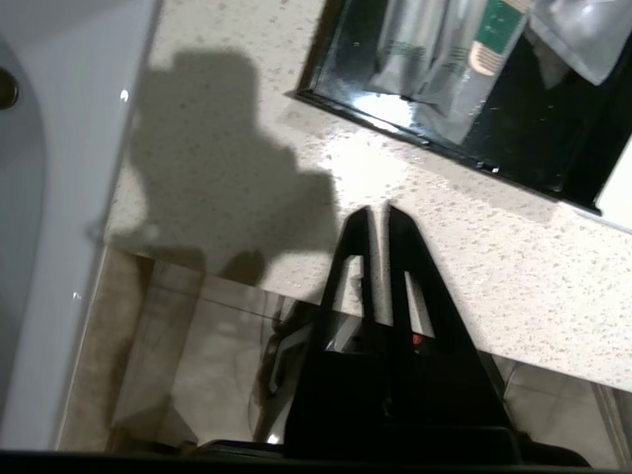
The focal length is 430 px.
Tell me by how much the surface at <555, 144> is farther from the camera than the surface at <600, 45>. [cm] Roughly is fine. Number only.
4

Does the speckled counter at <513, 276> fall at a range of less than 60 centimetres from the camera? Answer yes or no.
yes

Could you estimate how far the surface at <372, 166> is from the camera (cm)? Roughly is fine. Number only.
30

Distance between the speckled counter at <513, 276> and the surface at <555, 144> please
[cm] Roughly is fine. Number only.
10

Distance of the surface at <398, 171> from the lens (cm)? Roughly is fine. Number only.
31

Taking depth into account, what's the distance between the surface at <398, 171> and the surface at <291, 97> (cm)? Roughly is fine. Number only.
9

